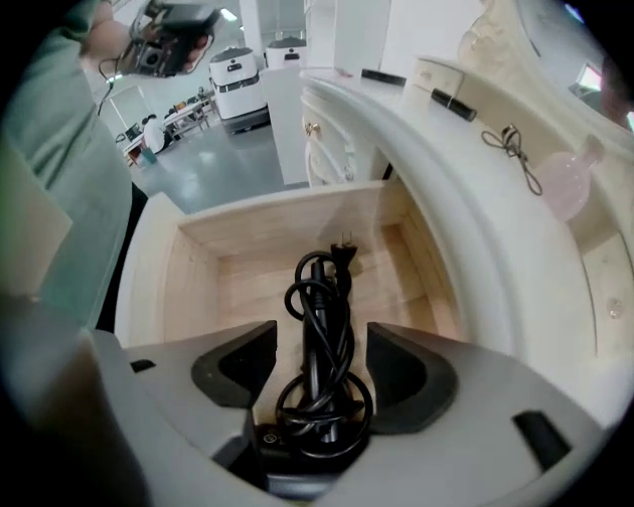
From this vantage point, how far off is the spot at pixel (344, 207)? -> 5.8 in
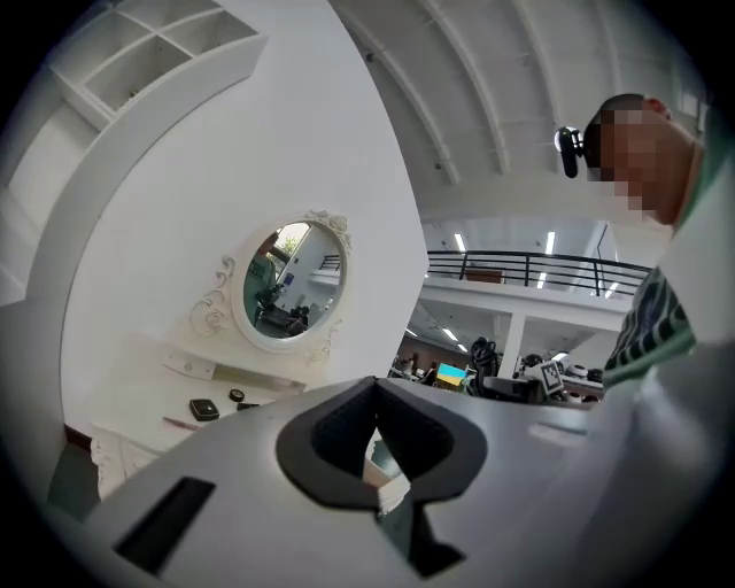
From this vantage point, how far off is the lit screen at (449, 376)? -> 239.2 in
